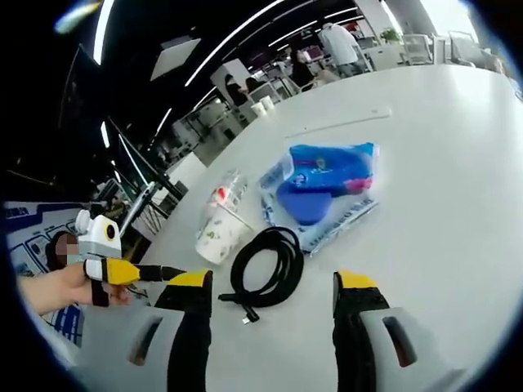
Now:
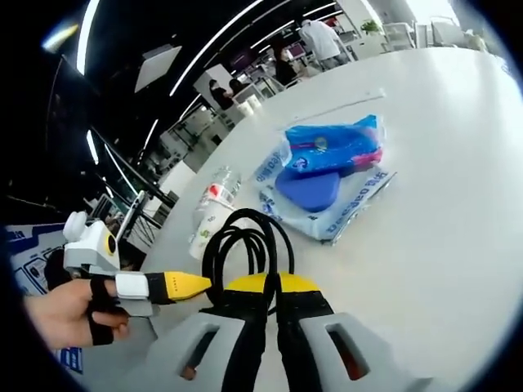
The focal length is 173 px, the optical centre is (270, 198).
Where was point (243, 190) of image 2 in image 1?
[248, 193]
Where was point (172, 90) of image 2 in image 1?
[188, 80]
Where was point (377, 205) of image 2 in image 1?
[359, 227]
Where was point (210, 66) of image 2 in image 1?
[228, 60]
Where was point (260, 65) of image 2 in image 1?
[277, 63]
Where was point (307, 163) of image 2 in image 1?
[306, 180]
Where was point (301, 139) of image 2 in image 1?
[303, 156]
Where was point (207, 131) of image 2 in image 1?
[220, 124]
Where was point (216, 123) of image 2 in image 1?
[229, 117]
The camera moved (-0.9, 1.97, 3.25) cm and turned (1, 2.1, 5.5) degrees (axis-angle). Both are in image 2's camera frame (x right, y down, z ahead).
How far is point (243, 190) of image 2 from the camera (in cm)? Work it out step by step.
Match in image 1: (248, 193)
Lens distortion: small
Without the rotation = (248, 193) rotated by (-1, -2.1, -5.5) degrees = (241, 198)
Parallax in y = 198 − 190 = 8 px, too small to triangulate
Depth ≈ 33.9 cm
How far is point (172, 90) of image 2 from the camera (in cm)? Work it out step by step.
Match in image 1: (188, 80)
Lens distortion: too large to triangulate
Depth ≈ 383.9 cm
